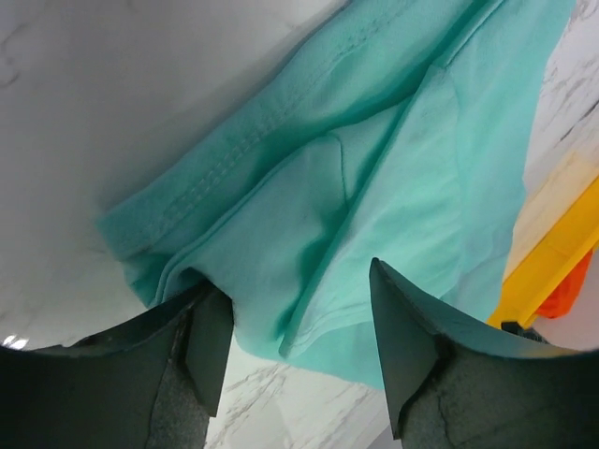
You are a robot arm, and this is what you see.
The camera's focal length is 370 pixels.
Depth to the surface at (x=65, y=99), please.

8.0 cm.

For my depth test, please say which of the surface at (x=513, y=311) and the surface at (x=510, y=167) is the farther object.

The surface at (x=513, y=311).

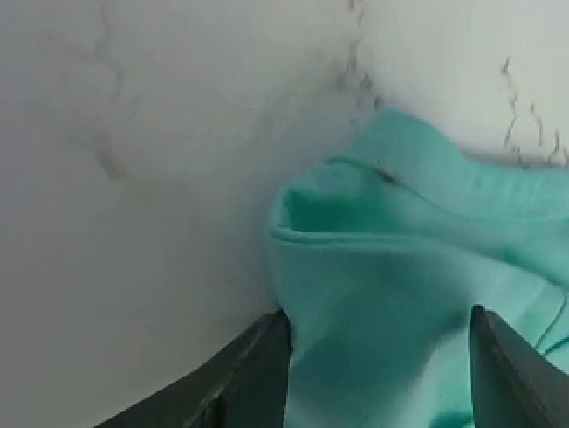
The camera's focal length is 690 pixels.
Depth to the surface at (x=114, y=383), please.

14.0 cm.

For my depth test, please say which of the surface at (x=283, y=203) and the surface at (x=98, y=16) is the farther object.

The surface at (x=283, y=203).

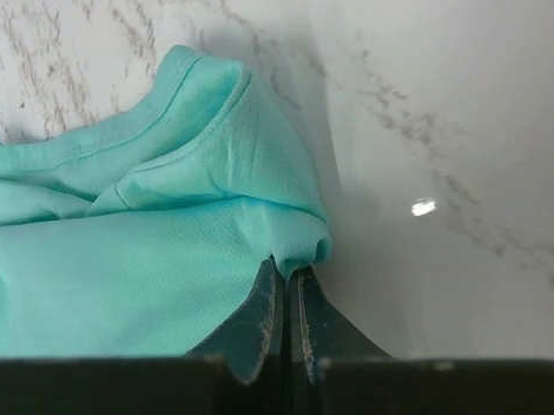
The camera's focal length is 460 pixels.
Depth to the surface at (x=465, y=19), please.

10.9 cm.

For my depth test, please say which of the surface at (x=495, y=162) and the surface at (x=160, y=294) is the farther object.

The surface at (x=160, y=294).

